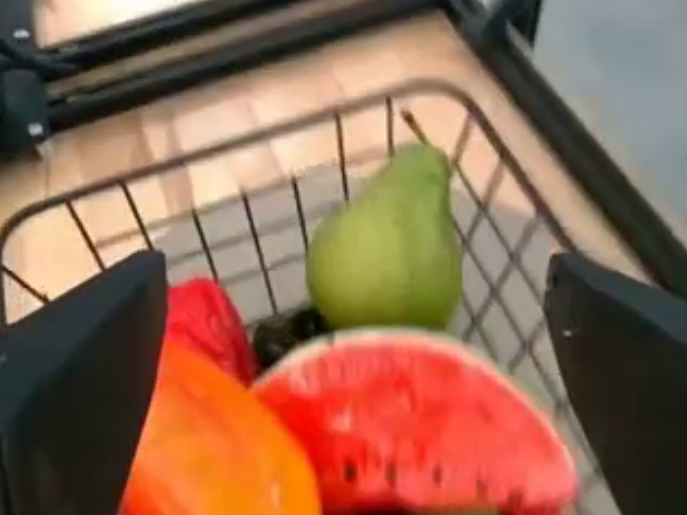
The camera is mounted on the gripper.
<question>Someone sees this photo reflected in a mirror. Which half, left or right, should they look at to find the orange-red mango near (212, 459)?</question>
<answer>right</answer>
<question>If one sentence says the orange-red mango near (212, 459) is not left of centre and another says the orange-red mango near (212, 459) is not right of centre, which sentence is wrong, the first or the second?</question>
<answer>the first</answer>
